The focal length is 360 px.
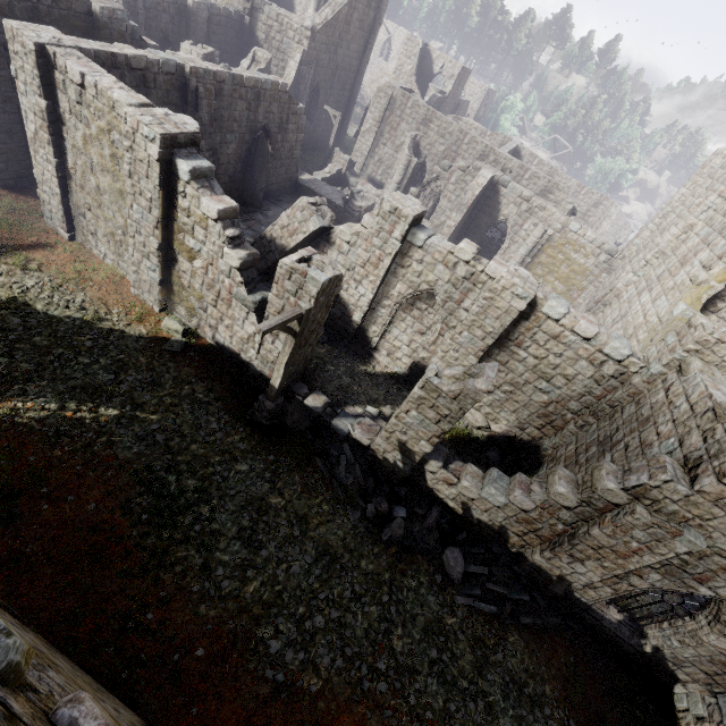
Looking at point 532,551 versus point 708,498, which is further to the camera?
point 532,551

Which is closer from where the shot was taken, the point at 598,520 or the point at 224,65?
the point at 598,520

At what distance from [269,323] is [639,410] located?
35.5ft

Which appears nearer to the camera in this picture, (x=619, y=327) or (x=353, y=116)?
(x=619, y=327)

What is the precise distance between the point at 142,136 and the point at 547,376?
14.1 metres

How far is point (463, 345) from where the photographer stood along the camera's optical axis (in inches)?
526

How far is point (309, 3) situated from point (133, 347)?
3640 centimetres

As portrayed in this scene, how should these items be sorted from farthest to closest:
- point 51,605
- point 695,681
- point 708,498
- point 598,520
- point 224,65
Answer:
point 224,65
point 695,681
point 598,520
point 708,498
point 51,605

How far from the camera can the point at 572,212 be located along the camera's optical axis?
26156mm

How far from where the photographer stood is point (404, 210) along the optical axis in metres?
12.0

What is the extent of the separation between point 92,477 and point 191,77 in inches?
560

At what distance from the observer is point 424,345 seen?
14633 mm

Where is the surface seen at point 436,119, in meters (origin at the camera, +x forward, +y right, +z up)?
(26.23, 5.29, 17.59)

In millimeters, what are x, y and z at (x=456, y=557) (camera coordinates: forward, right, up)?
(10273, 2649, -5506)

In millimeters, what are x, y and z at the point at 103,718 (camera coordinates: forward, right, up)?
(1485, -1061, -1455)

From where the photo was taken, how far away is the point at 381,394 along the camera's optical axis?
14.5 meters

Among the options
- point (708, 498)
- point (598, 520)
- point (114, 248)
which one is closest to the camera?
point (708, 498)

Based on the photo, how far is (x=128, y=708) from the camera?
583 centimetres

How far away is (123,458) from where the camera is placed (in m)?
9.04

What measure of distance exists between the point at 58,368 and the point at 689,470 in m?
15.7

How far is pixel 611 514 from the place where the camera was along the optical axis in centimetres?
839

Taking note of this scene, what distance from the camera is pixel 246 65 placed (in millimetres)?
22344

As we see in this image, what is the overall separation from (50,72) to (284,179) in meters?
13.1
